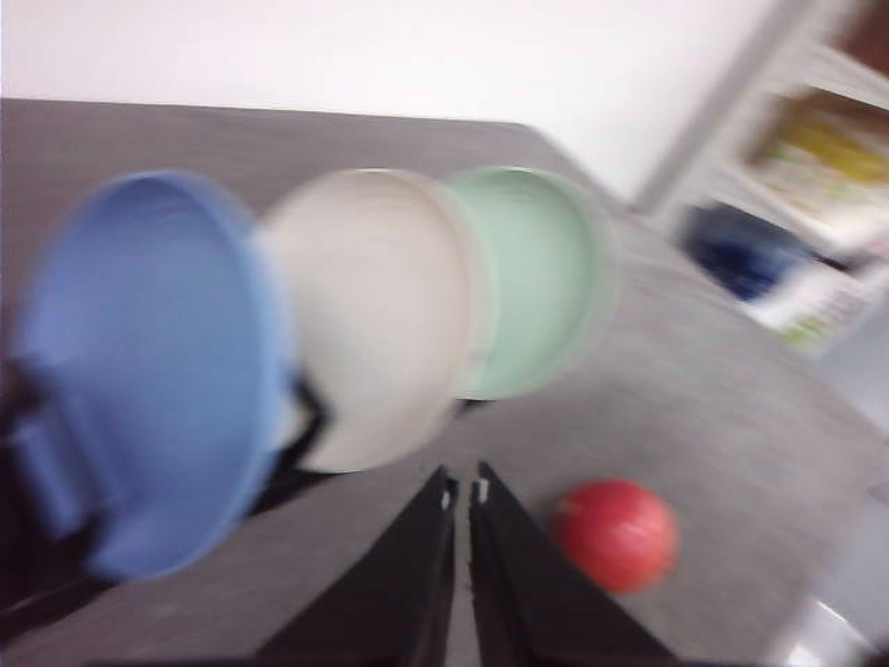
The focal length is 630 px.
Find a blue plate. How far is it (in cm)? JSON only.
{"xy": [153, 341], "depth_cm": 36.2}
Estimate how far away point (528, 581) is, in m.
0.082
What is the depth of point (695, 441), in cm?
65.9
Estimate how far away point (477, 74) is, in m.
1.002
